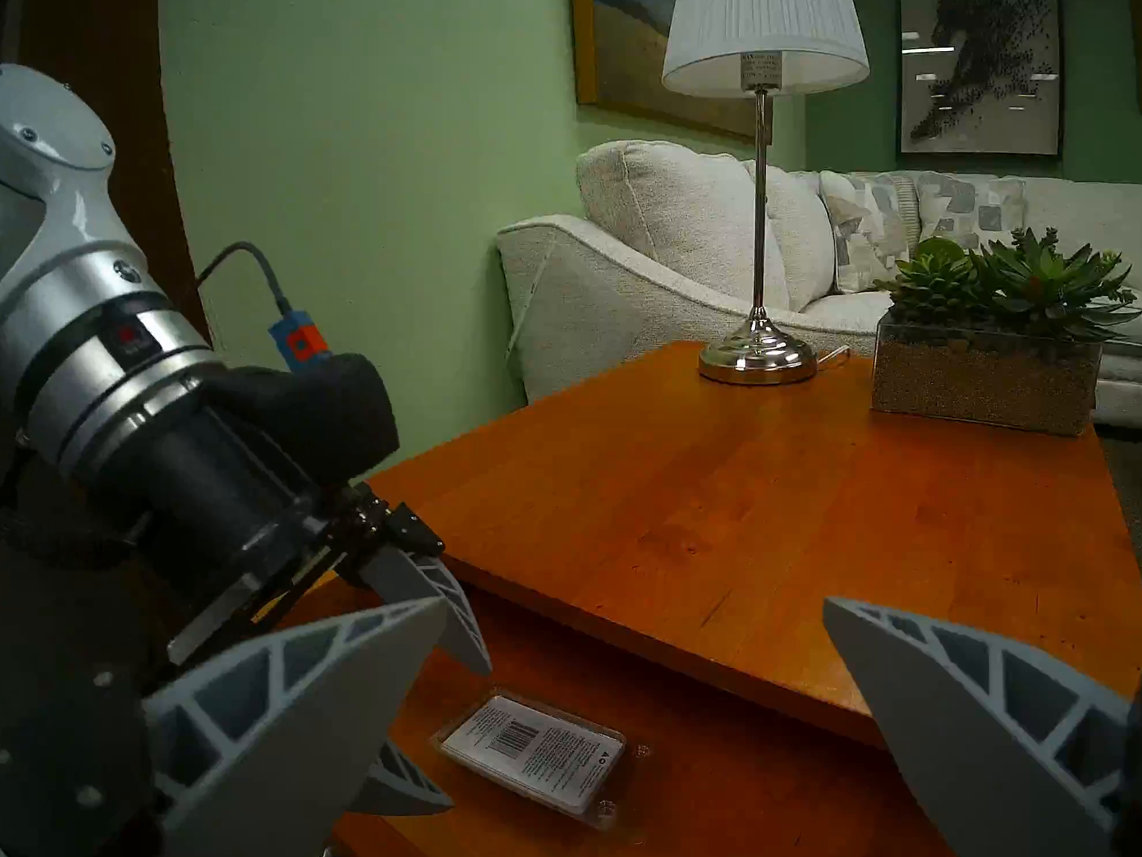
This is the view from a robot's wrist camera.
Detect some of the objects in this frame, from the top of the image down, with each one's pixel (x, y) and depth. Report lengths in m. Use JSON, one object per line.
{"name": "patterned throw pillow", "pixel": [972, 211], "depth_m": 2.160}
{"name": "patterned throw pillow", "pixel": [874, 219], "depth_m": 1.975}
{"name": "green succulent planter", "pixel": [1044, 385], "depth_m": 0.466}
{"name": "clear plastic package", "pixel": [561, 761], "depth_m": 0.312}

